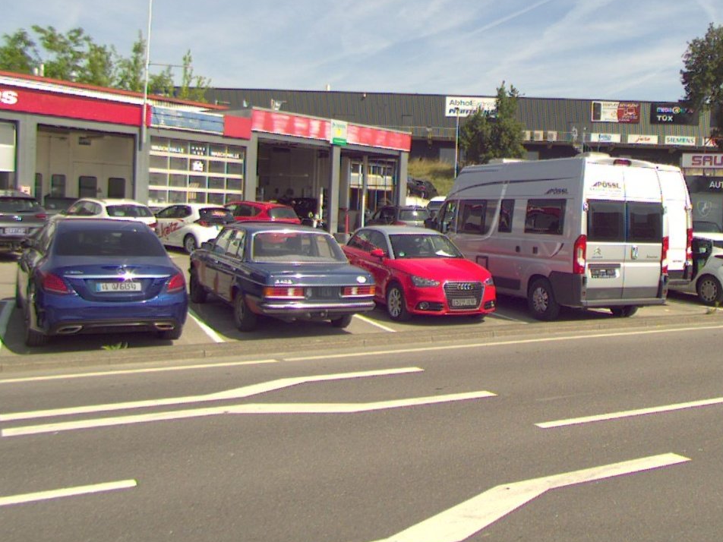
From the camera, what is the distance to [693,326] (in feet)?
36.3

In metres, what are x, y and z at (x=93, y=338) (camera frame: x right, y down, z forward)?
(-3.19, 0.77, 9.39)

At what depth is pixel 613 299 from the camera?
12226mm

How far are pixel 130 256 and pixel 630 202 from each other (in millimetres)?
7940

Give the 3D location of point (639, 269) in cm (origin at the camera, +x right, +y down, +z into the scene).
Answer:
(469, -2, 1227)

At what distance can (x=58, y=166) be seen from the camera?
30037 millimetres

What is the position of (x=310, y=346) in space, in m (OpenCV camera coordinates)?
(-0.59, 0.86, 9.08)

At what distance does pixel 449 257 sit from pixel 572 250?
6.45ft

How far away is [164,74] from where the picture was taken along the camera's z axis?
47.2 m

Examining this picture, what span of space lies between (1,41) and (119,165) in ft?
48.8

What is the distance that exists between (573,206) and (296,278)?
469 cm

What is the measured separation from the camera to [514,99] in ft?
225

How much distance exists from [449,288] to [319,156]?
95.9 ft

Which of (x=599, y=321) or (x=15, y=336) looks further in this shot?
(x=599, y=321)

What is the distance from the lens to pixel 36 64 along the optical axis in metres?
36.1

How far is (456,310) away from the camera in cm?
1247

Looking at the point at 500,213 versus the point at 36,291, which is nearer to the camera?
the point at 36,291

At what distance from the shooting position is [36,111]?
23495 mm

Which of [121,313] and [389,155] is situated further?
[389,155]

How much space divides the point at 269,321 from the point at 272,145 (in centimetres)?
3107

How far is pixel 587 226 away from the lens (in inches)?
461

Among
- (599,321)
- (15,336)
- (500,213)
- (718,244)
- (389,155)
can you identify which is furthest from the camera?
(389,155)

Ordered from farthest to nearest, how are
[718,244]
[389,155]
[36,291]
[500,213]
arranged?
1. [389,155]
2. [718,244]
3. [500,213]
4. [36,291]
